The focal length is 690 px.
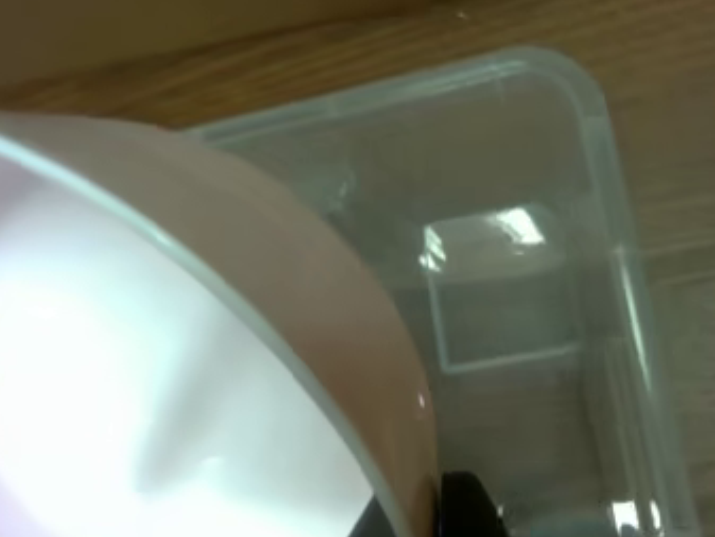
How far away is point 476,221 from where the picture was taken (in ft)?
1.142

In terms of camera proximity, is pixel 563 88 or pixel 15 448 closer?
pixel 15 448

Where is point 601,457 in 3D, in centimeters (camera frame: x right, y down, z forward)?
(11.5, 8.9, 31.5)

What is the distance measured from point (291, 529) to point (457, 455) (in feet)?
0.680

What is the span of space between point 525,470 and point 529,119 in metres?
0.171

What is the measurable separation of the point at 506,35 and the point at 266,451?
298 mm

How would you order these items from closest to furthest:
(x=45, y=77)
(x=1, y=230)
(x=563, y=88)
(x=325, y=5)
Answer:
1. (x=1, y=230)
2. (x=563, y=88)
3. (x=325, y=5)
4. (x=45, y=77)

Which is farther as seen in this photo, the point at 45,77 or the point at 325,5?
the point at 45,77

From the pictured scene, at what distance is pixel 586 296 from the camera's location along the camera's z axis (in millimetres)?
326

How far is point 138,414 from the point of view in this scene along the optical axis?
14.7 centimetres

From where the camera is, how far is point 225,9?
1.268ft

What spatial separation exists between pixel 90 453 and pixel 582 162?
16.8cm

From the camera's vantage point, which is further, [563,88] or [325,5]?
[325,5]

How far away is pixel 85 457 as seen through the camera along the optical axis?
148 mm

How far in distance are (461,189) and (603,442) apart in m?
0.136

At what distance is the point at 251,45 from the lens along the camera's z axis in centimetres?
41.6

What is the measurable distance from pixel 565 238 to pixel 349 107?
0.149 m

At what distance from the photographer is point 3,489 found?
0.146m

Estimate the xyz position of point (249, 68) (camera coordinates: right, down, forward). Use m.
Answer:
(-0.063, -0.118, 0.414)

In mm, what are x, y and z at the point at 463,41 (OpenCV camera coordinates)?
(59, -126, 376)

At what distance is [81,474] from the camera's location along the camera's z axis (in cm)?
14.8

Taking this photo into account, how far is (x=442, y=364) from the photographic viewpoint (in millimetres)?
344

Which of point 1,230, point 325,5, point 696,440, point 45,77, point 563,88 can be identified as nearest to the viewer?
point 1,230
